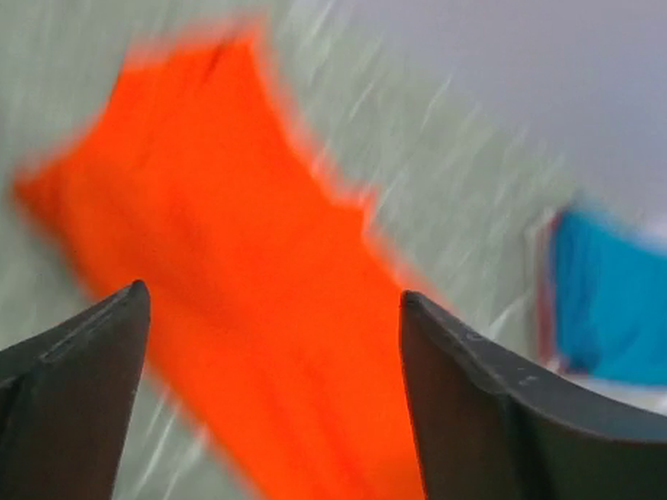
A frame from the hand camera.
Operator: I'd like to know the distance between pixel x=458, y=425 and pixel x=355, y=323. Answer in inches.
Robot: 17 inches
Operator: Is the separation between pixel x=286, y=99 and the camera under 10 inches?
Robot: no
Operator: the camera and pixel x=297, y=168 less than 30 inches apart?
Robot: yes
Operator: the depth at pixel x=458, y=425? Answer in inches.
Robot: 4 inches
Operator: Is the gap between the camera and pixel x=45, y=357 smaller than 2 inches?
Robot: no
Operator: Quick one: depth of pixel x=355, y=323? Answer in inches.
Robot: 21 inches
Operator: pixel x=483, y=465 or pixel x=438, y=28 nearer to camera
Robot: pixel x=483, y=465
